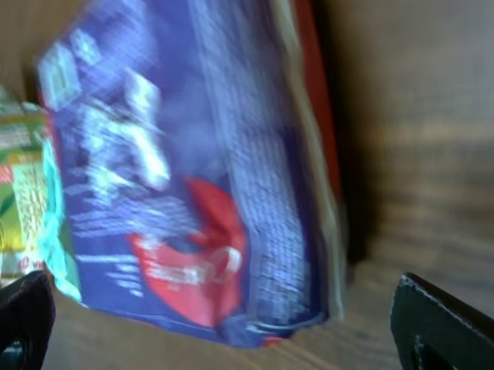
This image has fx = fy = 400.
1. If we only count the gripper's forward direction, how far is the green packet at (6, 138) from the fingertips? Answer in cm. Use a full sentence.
Along where the gripper points, the separation between its tips and the green packet at (6, 138) is 18.5 centimeters.
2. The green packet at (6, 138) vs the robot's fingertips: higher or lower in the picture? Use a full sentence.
In the picture, the green packet at (6, 138) appears higher than the robot's fingertips.
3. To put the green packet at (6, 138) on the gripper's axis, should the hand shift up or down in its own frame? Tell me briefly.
It's down in the gripper's frame.
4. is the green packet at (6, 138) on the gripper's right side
no
